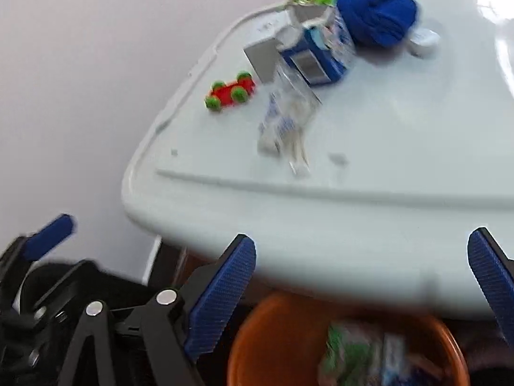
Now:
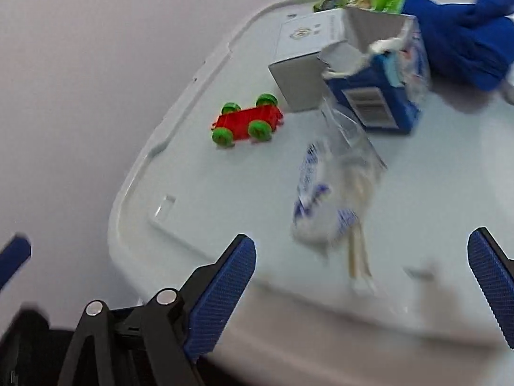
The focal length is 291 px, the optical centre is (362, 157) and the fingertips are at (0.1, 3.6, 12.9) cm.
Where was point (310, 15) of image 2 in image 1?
[272, 15]
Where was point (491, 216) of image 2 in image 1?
[393, 124]
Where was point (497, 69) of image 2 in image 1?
[396, 31]
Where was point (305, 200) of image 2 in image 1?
[265, 123]
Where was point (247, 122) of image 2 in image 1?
[229, 90]
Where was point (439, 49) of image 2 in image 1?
[356, 25]
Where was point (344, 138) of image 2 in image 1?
[290, 83]
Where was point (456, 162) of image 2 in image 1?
[370, 95]
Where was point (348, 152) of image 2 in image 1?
[293, 91]
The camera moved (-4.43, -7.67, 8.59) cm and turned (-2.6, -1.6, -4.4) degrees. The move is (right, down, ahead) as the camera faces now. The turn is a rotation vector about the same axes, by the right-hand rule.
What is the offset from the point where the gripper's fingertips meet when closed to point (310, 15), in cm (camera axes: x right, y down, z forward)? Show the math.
Same point in image 1: (272, 15)
Lens distortion: too large to triangulate
Depth by eye: about 23.3 cm
Right of the camera: about -4.6 cm
Down from the camera: about -12.5 cm
Offset = (right, down, depth) - fingertips = (-4.6, -12.5, 23.3) - (0.1, 3.6, 12.9) = (-4.7, -16.1, 10.4) cm
Between the fingers? no
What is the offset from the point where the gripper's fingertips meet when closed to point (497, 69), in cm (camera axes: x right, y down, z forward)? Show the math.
Same point in image 1: (396, 31)
Lens distortion: too large to triangulate
Depth by eye: about 18.5 cm
Right of the camera: about 9.6 cm
Down from the camera: about -6.3 cm
Offset = (right, down, depth) - fingertips = (9.6, -6.3, 18.5) - (0.1, 3.6, 12.9) = (9.5, -9.9, 5.6) cm
Between the fingers? no
